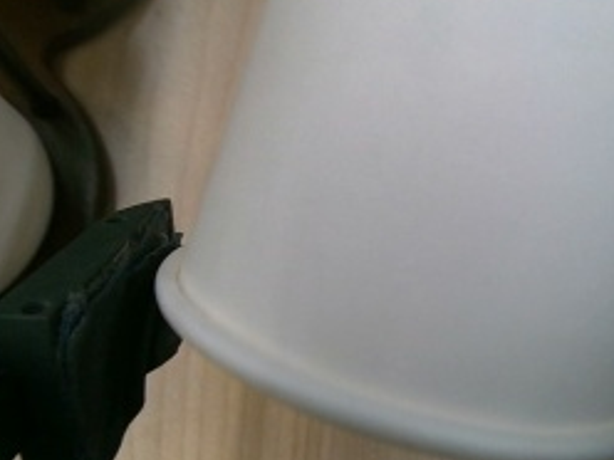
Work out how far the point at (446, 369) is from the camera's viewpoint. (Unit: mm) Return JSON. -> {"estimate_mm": 53}
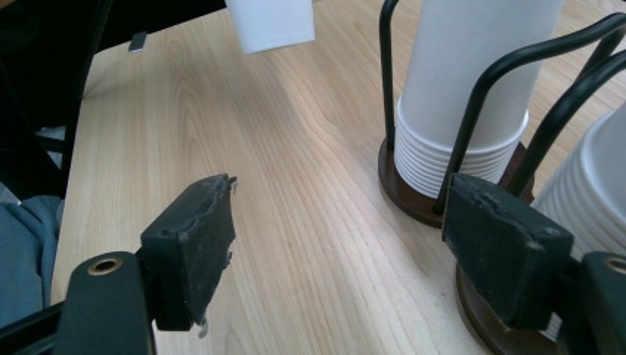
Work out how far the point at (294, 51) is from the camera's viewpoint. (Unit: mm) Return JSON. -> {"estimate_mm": 379}
